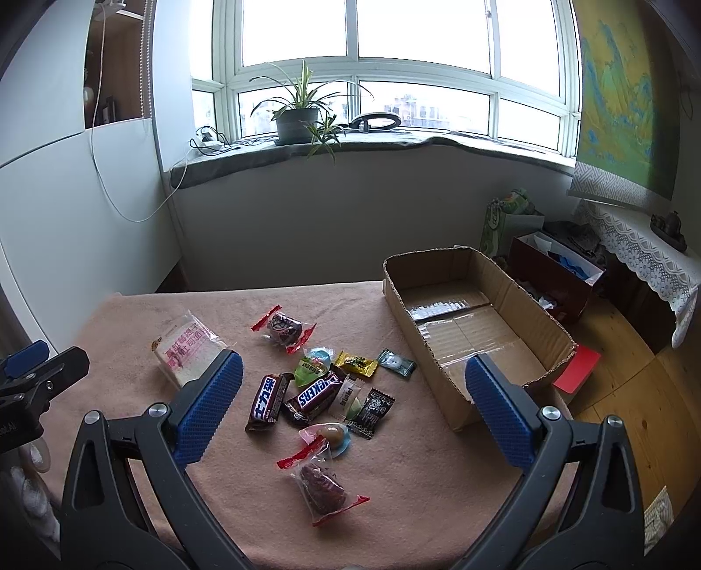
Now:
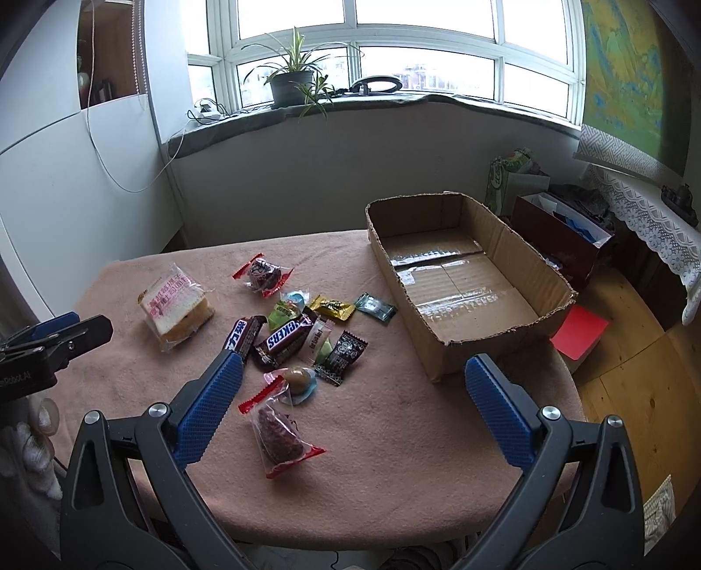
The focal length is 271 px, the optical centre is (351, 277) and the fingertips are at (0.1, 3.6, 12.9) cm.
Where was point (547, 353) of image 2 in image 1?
[550, 397]
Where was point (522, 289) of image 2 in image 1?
[528, 340]
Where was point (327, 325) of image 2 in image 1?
[357, 384]
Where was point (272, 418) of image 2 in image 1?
[319, 475]
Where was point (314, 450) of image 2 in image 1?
[360, 500]
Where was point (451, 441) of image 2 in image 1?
[473, 481]
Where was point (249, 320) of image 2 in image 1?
[277, 378]
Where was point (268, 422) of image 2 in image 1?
[315, 478]
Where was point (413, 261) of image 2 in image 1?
[428, 315]
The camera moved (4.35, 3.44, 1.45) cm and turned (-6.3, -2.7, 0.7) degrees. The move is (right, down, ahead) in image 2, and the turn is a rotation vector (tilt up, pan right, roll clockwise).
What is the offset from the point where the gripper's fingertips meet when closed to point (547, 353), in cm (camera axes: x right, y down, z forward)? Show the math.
Same point in image 1: (550, 397)
Lens distortion: too large to triangulate
Depth by eye ~ 22.0 cm
Right of the camera ~ 20.5 cm
Down from the camera ~ 8.0 cm
Offset = (right, down, depth) - fingertips = (20.5, 8.0, 22.0) - (0.1, 3.6, 12.9) = (20.4, 4.4, 9.1) cm
If I closed now, would that point be between the fingertips? no
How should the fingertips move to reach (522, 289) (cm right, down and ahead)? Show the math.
Same point in image 1: (528, 340)
Lens distortion: too large to triangulate
Depth by eye ~ 28.6 cm
Right of the camera ~ 21.1 cm
Down from the camera ~ 1.5 cm
Offset = (right, down, depth) - fingertips = (21.1, 1.5, 28.6) - (0.1, 3.6, 12.9) = (21.0, -2.1, 15.7) cm
If I closed now, would that point be between the fingertips? no
